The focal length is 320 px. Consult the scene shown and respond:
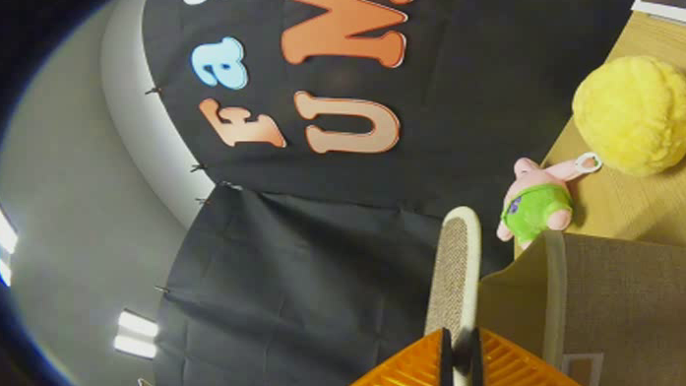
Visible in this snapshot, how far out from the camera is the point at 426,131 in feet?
2.686

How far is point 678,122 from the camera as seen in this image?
0.158m

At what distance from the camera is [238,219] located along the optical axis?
123.3 cm

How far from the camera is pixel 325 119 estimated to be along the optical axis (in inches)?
35.27

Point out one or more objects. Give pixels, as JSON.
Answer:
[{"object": "box", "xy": [629, 305]}]

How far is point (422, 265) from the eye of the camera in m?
1.100

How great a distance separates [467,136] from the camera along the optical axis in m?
0.783

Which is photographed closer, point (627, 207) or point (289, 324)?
point (627, 207)

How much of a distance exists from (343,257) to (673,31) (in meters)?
1.135

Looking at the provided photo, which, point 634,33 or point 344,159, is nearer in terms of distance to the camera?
point 634,33

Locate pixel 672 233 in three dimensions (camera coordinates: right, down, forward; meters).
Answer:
(0.283, 0.036, 0.170)

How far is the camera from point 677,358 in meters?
0.088

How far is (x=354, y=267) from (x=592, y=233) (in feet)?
2.825

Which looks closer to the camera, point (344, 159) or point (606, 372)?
point (606, 372)

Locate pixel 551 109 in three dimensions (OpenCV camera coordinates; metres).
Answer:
(0.456, -0.236, 0.605)

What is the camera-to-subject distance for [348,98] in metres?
0.810

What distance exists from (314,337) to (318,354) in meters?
0.067

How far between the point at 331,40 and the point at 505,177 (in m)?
0.651
